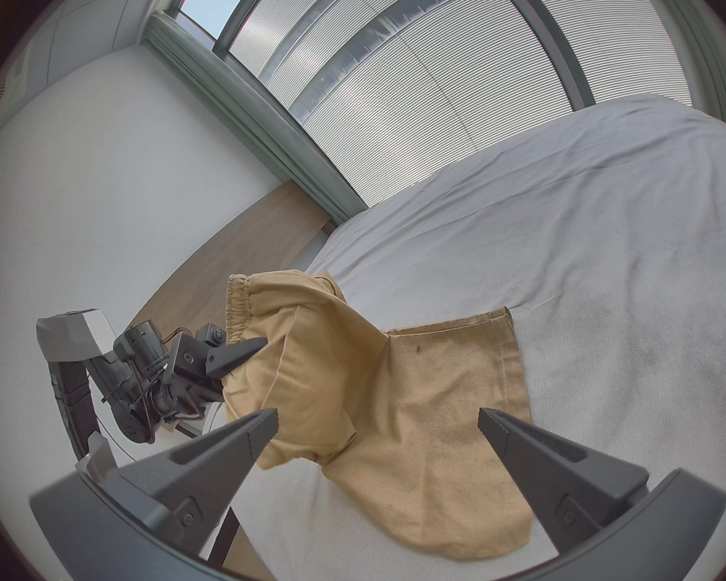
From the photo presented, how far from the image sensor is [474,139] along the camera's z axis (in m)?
0.92

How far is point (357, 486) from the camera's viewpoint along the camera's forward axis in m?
0.20

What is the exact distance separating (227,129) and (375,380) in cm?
180.4

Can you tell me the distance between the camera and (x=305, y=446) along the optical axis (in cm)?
17.6

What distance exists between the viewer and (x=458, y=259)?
38.9cm

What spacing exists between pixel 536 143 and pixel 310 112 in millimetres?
1249

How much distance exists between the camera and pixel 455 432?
0.19 metres

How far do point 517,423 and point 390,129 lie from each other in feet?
4.50

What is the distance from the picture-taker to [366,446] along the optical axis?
23.8 cm

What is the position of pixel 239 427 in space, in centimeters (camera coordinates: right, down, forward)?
(-4.7, 5.0, 6.6)

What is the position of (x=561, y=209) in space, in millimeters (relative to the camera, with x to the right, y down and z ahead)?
(339, -145, 278)

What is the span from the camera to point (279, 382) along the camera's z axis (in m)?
0.17

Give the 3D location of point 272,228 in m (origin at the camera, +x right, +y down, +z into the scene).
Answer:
(-0.527, -0.363, 1.204)

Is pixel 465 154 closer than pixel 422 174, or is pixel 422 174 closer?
pixel 465 154

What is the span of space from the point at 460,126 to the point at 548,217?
3.150 ft

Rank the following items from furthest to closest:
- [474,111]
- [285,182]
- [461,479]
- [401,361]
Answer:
[285,182], [474,111], [401,361], [461,479]

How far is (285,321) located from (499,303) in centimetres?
26.4

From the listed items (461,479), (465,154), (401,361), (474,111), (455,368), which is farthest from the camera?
(465,154)

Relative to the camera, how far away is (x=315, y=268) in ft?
3.52

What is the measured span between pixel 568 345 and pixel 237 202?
1.49 m

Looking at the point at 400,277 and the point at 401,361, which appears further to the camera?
the point at 400,277

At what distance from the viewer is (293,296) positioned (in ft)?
0.68

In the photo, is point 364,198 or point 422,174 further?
point 364,198
